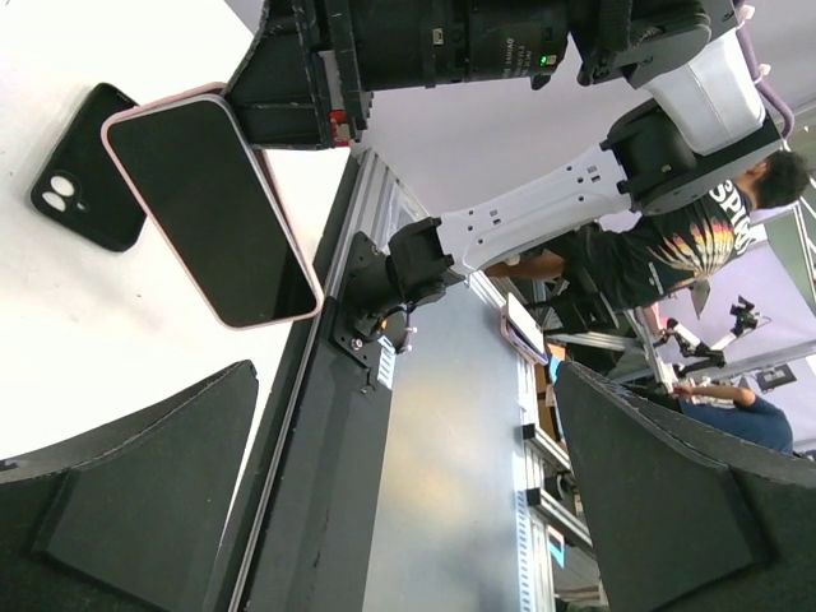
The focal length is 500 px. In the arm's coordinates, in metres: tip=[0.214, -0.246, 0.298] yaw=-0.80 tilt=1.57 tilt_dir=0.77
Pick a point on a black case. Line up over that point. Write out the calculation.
Black case: pixel (103, 211)
Going straight down, the gripper lands: left of the picture
Offset right in the picture ≈ -0.039 m (as if seen from straight overhead; perspective puts the point's pixel right of the landing spot)
Offset up in the picture ≈ 0.230 m
Picture right, in the arm's axes = (cos(yaw), sin(yaw)) = (cos(-0.80), sin(-0.80)) = (0.697, -0.717)
Picture up, in the arm's axes = (-sin(yaw), cos(yaw)) = (0.717, 0.697)
Move = offset right × picture right + offset up × picture up = -0.039 × (0.697, -0.717) + 0.230 × (0.717, 0.697) = (0.138, 0.188) m
Goal = tip + move = (0.214, -0.246) + (0.138, 0.188) = (0.352, -0.058) m
Distance to move = √(0.138² + 0.188²) = 0.233 m
Already lined up (within 0.02 m)? 0.233 ≥ 0.02, so no
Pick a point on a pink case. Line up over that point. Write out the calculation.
Pink case: pixel (213, 88)
Going straight down, the gripper lands: left of the picture
Offset right in the picture ≈ -0.057 m (as if seen from straight overhead; perspective puts the point's pixel right of the landing spot)
Offset up in the picture ≈ 0.188 m
Picture right, in the arm's axes = (cos(yaw), sin(yaw)) = (cos(-0.80), sin(-0.80)) = (0.697, -0.717)
Picture up, in the arm's axes = (-sin(yaw), cos(yaw)) = (0.717, 0.697)
Move = offset right × picture right + offset up × picture up = -0.057 × (0.697, -0.717) + 0.188 × (0.717, 0.697) = (0.095, 0.172) m
Goal = tip + move = (0.214, -0.246) + (0.095, 0.172) = (0.309, -0.074) m
Distance to move = √(0.095² + 0.172²) = 0.196 m
Already lined up (within 0.02 m)? 0.196 ≥ 0.02, so no
